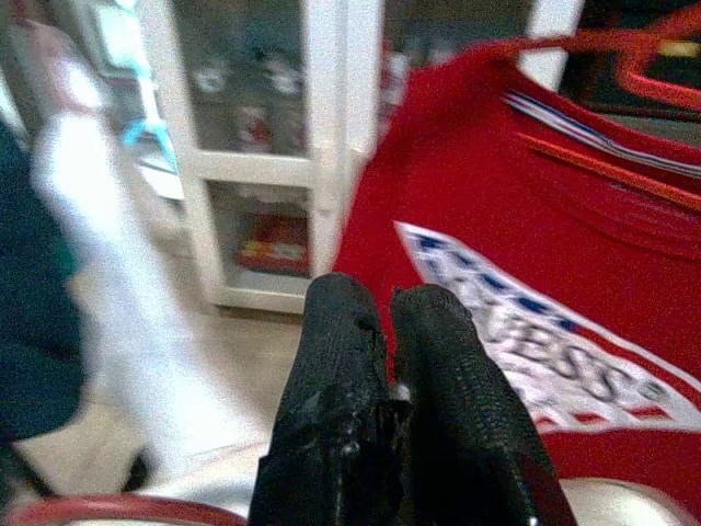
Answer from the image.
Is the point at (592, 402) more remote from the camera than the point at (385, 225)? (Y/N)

N

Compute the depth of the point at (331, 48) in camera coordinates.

roughly 30.8 inches

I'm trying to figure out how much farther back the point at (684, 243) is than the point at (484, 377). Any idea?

roughly 7.0 inches

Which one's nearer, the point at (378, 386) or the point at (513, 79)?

the point at (378, 386)

